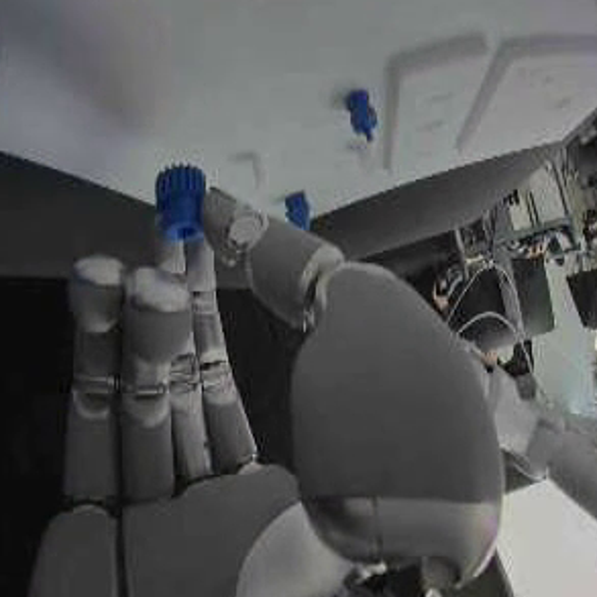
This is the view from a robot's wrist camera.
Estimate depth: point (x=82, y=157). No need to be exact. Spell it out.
ten centimetres

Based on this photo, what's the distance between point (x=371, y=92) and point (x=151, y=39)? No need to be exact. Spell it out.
eleven centimetres

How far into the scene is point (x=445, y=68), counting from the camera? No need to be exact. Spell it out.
eleven centimetres

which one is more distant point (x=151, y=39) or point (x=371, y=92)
point (x=371, y=92)

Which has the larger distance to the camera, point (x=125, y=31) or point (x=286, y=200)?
point (x=286, y=200)

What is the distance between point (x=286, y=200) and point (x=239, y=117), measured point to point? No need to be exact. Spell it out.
eleven centimetres

